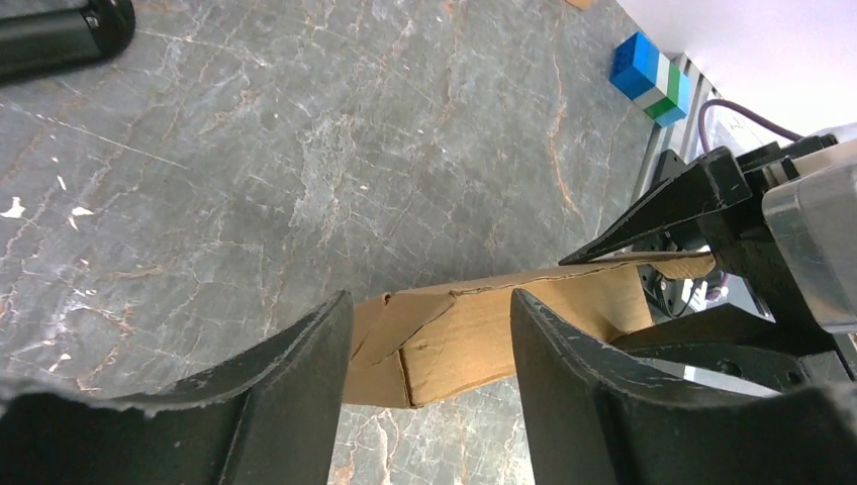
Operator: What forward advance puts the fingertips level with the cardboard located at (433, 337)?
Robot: Looks like 1.1 centimetres.
